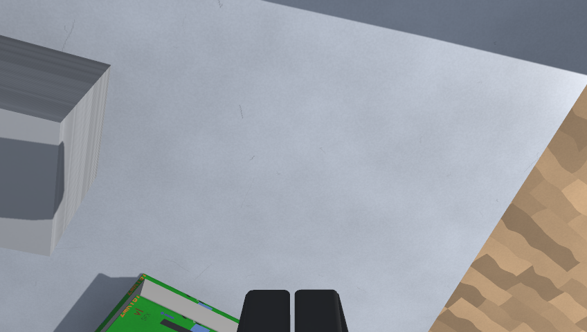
[INFO] end effector to the cube axial: 4 centimetres
[INFO] gripper line to the cube, vertical (wrist cam): Up: 3 centimetres
[INFO] L/R offset from the jaws to the cube: Left: 7 centimetres
